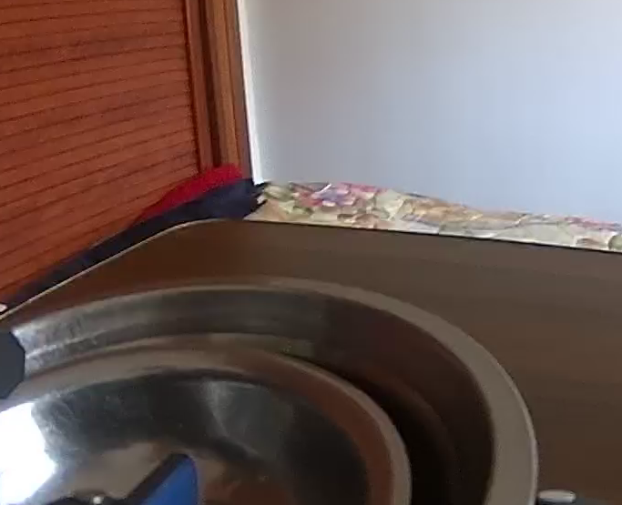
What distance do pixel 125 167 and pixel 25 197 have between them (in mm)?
235

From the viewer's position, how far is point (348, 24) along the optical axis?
2.130 m

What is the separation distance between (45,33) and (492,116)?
1430 mm

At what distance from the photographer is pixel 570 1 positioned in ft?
5.876

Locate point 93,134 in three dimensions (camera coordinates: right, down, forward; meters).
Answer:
(-0.373, -0.207, 1.106)

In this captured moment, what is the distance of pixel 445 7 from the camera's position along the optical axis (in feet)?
6.470

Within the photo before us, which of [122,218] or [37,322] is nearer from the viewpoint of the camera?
[37,322]

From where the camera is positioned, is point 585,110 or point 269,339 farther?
point 585,110

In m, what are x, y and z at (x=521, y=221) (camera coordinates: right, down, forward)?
(0.427, -0.067, 1.325)

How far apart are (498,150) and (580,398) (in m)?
1.882

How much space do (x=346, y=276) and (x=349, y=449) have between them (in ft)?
0.917

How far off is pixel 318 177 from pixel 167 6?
1.197 meters

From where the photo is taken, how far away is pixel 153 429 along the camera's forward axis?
16.9 cm

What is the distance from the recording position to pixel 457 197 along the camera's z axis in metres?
2.148

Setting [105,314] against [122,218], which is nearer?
[105,314]

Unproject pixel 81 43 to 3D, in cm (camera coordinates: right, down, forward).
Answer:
(-38.5, -35.8, 105.3)

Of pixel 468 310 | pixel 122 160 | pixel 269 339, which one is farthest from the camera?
pixel 122 160

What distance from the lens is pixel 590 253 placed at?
0.416 meters

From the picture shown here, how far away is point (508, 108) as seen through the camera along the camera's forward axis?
198.6 cm

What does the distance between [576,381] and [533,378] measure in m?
0.019

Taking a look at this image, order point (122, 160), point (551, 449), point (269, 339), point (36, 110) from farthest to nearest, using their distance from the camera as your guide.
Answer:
point (122, 160) → point (36, 110) → point (551, 449) → point (269, 339)

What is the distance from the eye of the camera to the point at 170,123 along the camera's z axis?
128.0 cm

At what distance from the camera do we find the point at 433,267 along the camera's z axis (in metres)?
0.414
